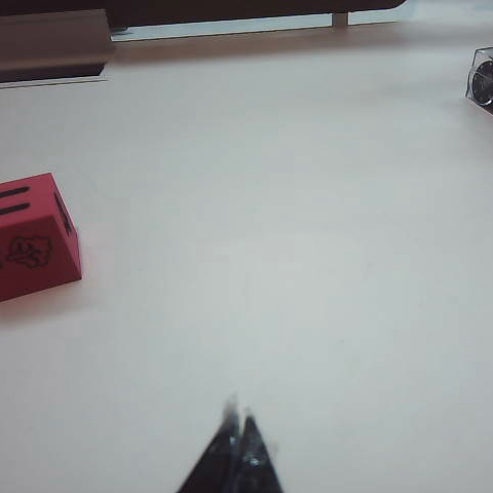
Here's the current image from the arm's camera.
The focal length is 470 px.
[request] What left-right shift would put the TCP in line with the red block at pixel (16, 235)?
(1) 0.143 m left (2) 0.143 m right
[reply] (1) 0.143 m left
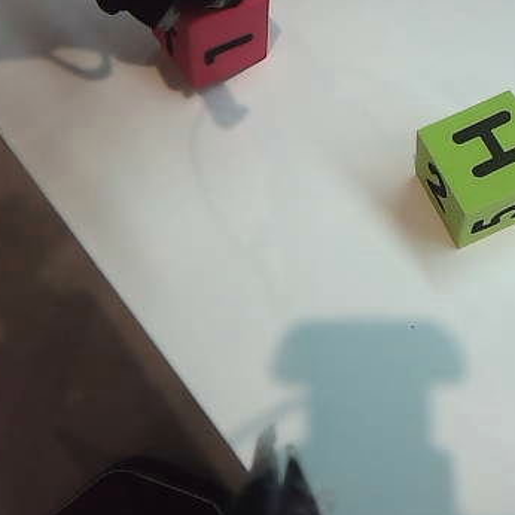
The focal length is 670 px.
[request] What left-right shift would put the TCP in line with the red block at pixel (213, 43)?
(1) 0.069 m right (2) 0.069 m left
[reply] (2) 0.069 m left
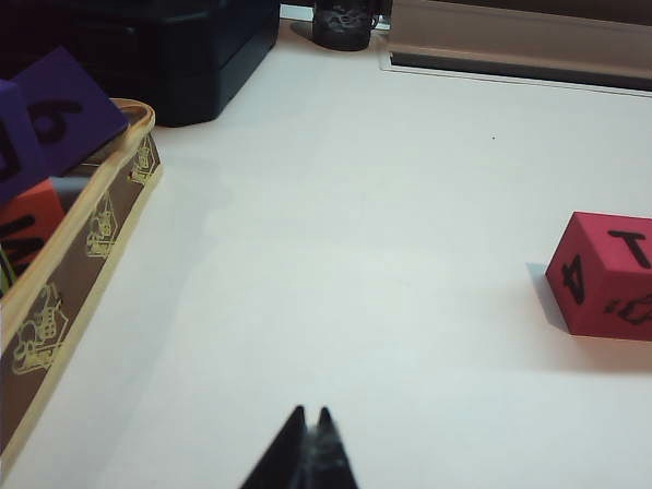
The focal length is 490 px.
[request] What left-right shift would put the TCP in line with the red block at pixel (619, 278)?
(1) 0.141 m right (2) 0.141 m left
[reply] (1) 0.141 m right
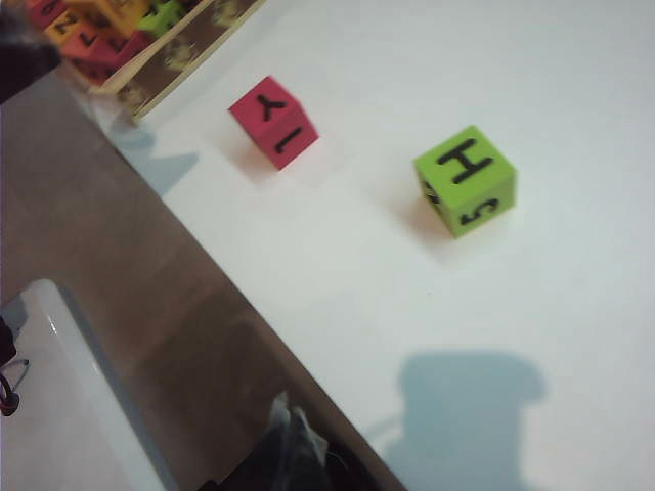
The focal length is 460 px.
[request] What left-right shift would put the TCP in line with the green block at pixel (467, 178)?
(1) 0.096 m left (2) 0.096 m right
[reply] (2) 0.096 m right
